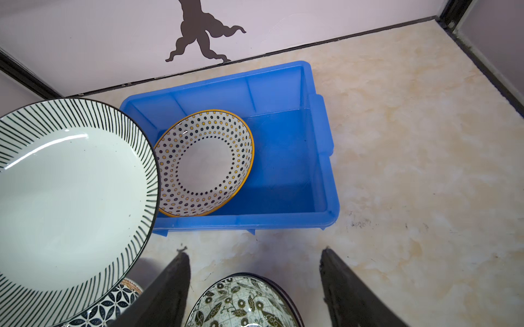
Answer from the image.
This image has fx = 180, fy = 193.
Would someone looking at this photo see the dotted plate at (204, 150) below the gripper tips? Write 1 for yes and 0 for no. 0
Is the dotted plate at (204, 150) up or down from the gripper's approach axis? down
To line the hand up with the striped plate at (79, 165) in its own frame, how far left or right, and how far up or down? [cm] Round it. left by 21 centimetres, then down by 2 centimetres
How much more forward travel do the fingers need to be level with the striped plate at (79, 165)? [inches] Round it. 5 inches
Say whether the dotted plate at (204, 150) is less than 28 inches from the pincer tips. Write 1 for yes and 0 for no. 1
